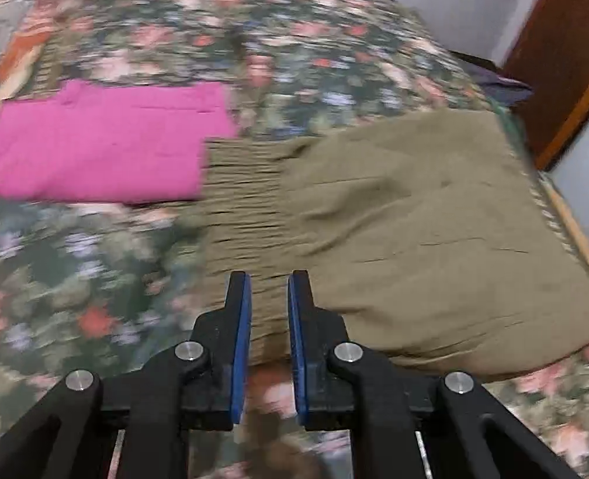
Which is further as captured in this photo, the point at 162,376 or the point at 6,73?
the point at 6,73

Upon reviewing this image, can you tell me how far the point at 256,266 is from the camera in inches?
7.69

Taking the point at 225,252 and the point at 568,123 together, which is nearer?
the point at 225,252

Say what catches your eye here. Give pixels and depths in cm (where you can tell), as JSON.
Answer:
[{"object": "folded pink garment", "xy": [108, 143], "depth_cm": 28.0}, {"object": "floral blanket", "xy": [49, 283], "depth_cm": 18.5}, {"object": "gathered elastic waistband", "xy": [248, 196], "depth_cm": 22.5}, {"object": "olive pants", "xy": [418, 225]}]

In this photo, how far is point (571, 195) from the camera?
115.2 cm

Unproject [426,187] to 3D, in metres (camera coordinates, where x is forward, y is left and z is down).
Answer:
(0.282, -0.110, -0.041)

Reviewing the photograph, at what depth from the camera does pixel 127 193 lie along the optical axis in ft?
0.88

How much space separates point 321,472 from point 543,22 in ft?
8.07

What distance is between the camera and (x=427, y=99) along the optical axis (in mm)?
430

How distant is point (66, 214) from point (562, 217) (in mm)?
590

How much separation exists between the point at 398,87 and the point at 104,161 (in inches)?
13.74

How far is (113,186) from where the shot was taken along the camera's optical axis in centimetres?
26.4

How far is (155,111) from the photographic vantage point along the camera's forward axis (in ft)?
1.05

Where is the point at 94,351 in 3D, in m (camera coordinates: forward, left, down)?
(0.187, 0.119, 0.072)

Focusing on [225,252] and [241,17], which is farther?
[241,17]

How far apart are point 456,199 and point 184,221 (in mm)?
221

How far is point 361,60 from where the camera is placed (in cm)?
40.3

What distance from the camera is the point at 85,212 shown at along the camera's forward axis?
0.771ft
